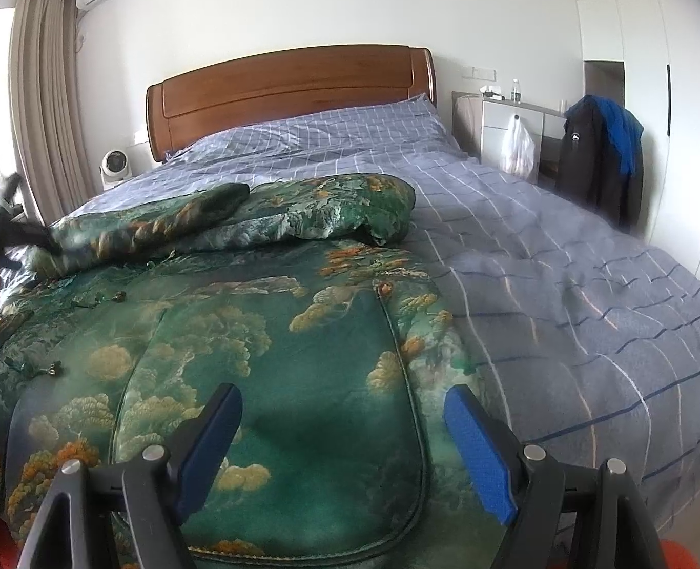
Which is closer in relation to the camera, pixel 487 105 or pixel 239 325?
pixel 239 325

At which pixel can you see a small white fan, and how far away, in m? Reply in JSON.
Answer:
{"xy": [115, 169], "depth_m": 1.643}

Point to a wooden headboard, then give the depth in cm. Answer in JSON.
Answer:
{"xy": [286, 90], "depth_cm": 158.8}

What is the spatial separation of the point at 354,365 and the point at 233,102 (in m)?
1.98

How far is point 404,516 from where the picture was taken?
8.6cm

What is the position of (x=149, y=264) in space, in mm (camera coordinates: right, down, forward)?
(-213, -24, 287)

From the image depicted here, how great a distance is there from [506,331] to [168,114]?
219.3 cm

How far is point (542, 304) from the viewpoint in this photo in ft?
0.72

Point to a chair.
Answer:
(599, 157)

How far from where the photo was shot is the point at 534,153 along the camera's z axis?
1450 millimetres

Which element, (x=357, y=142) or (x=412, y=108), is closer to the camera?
(x=357, y=142)

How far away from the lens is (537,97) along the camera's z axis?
1706mm

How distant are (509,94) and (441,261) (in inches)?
83.09

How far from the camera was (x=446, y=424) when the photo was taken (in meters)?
0.11

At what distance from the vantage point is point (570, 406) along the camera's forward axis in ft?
0.41

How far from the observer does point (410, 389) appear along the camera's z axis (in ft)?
0.41

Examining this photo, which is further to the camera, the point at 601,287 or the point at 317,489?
the point at 601,287

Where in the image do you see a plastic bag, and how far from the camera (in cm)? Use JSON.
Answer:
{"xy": [517, 141], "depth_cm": 142.5}

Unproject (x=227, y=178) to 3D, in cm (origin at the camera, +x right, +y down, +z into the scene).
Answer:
(-30.6, -27.0, 72.2)

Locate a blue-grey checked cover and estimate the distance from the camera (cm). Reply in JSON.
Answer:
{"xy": [568, 280], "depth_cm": 26.3}

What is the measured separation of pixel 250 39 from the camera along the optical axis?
4.879 ft

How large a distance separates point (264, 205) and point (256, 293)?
18.3 cm
